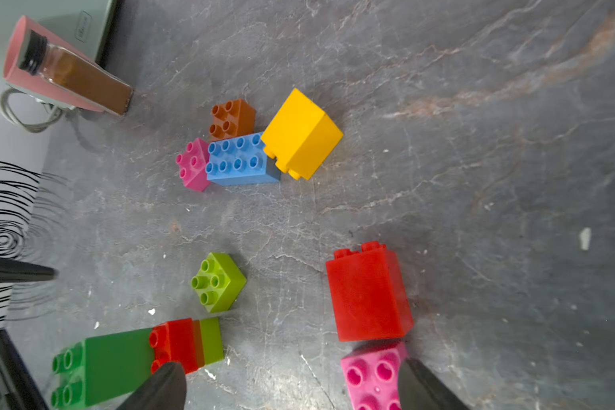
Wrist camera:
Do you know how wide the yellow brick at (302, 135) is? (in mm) 43 millimetres
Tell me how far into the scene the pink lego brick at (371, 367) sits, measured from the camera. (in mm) 137 millimetres
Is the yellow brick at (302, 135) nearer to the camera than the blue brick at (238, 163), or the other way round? the yellow brick
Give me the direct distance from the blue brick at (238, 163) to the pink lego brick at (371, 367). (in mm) 156 millimetres
